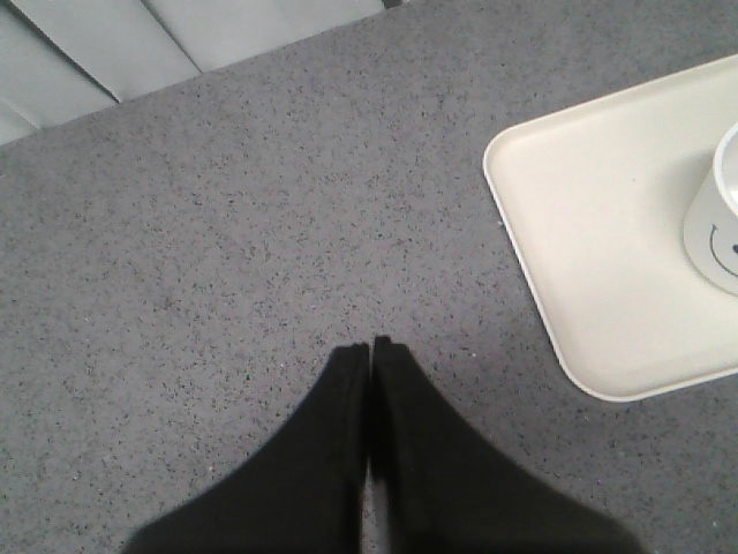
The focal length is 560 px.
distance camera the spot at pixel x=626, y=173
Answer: 41.7cm
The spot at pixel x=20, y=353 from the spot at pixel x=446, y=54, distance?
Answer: 44.4cm
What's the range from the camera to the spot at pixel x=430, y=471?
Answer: 7.1cm
